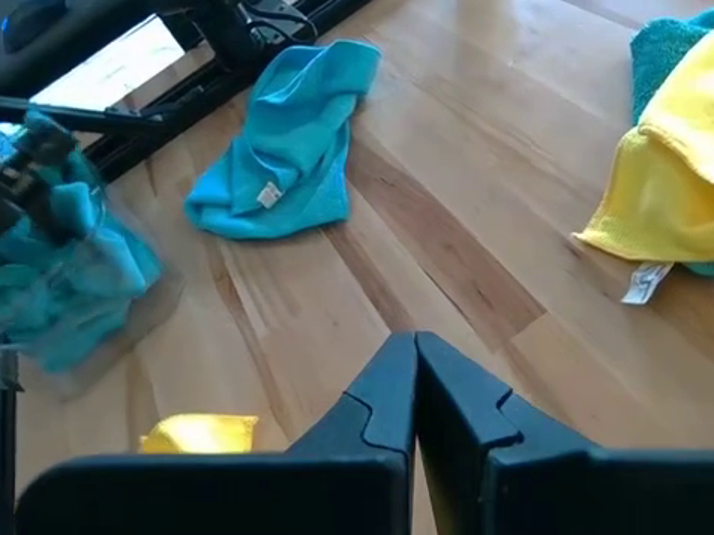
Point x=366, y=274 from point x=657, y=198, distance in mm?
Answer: 197 mm
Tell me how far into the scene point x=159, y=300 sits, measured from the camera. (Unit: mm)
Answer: 443 mm
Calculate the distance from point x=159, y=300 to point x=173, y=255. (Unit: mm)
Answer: 50 mm
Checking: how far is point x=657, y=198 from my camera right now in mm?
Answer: 279 mm
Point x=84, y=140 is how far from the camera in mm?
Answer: 605 mm
